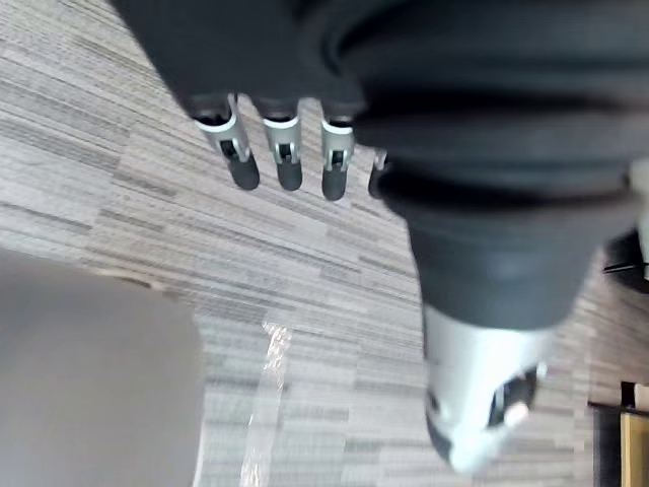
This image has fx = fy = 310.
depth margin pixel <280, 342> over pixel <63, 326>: 0.44 m
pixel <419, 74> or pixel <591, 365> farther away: pixel <591, 365>
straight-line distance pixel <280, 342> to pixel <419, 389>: 0.40 m
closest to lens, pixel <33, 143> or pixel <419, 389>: pixel <33, 143>
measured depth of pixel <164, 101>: 0.59 m
